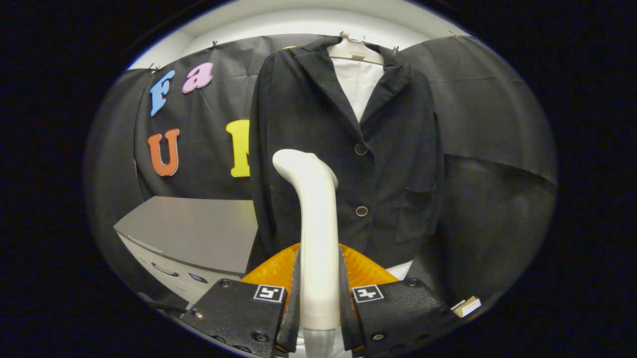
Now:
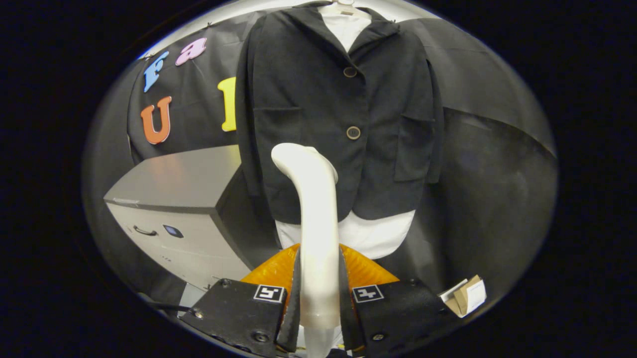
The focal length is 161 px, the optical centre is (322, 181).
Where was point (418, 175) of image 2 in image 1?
[416, 235]
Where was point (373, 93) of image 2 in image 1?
[381, 170]
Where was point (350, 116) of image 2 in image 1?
[359, 197]
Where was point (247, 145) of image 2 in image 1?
[264, 215]
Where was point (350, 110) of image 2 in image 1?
[359, 189]
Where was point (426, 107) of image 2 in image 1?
[428, 172]
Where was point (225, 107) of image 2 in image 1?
[233, 151]
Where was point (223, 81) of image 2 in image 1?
[231, 123]
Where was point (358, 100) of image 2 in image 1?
[367, 180]
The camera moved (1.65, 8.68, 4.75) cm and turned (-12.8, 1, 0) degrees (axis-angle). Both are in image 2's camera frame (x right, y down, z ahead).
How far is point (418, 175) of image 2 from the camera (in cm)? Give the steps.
Match in image 1: (416, 235)
Lens distortion: too large to triangulate
Estimated depth ≈ 29.1 cm
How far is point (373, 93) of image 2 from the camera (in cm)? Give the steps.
Match in image 1: (381, 170)
Lens distortion: too large to triangulate
Estimated depth ≈ 22.3 cm
